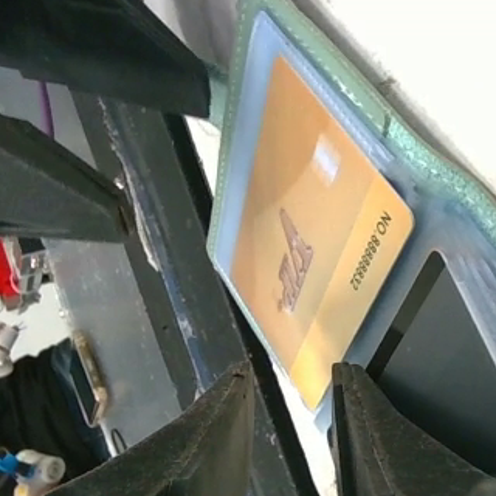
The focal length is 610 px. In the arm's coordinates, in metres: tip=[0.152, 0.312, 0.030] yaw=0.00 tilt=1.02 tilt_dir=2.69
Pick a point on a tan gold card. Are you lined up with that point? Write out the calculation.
Tan gold card: pixel (324, 223)
Spot straight below the gripper: (329, 364)
Gap right in the picture ≈ -0.006 m
Gap up in the picture ≈ 0.035 m
Picture right, in the arm's axes = (cos(yaw), sin(yaw)) = (cos(0.00), sin(0.00)) = (1.000, 0.000)
Picture up, in the arm's axes = (-sin(yaw), cos(yaw)) = (0.000, 1.000)
Move = gap right · picture right + gap up · picture up = -0.006 · (1.000, 0.000) + 0.035 · (0.000, 1.000) = (-0.006, 0.035) m
Goal = tip + move = (0.152, 0.312) + (-0.006, 0.035) = (0.146, 0.347) m
Distance to move = √((-0.006)² + 0.035²) = 0.036 m
Lined up (within 0.02 m)? 0.036 ≥ 0.02, so no
